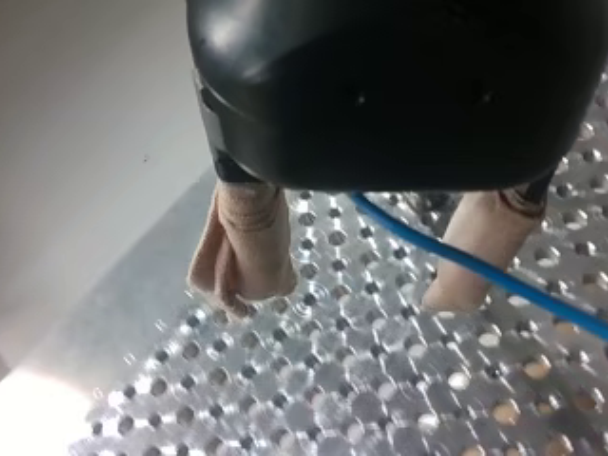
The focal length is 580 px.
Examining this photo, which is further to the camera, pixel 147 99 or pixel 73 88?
pixel 73 88

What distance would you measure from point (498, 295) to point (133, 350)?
0.539 feet

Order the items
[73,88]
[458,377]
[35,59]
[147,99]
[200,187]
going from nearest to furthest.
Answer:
1. [458,377]
2. [200,187]
3. [147,99]
4. [73,88]
5. [35,59]

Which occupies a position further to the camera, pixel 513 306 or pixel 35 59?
pixel 35 59

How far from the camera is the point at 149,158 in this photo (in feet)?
4.559

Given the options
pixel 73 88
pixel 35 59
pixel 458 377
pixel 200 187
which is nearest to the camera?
pixel 458 377

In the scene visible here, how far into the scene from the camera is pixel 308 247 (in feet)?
0.875

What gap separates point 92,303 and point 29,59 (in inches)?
68.85

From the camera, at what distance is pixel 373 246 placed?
0.835ft

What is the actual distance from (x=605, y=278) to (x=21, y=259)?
1.368 meters

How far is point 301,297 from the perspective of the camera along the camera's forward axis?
0.833ft

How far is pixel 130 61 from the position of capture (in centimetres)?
161.6

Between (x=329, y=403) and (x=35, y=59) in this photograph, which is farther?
(x=35, y=59)

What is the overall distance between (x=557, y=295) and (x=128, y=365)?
18.7 centimetres

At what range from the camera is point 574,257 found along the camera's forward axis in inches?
8.68

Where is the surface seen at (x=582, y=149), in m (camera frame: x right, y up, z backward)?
(0.119, 0.034, -0.244)

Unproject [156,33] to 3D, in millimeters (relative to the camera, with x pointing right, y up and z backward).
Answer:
(-406, 538, -1647)

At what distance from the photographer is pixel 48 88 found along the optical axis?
168.0 centimetres

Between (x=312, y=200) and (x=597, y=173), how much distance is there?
12.6 centimetres

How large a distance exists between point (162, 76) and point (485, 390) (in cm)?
146.6

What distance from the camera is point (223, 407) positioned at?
0.786ft

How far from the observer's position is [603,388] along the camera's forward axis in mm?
193

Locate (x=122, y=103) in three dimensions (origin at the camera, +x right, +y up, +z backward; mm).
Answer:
(-466, 320, -1532)
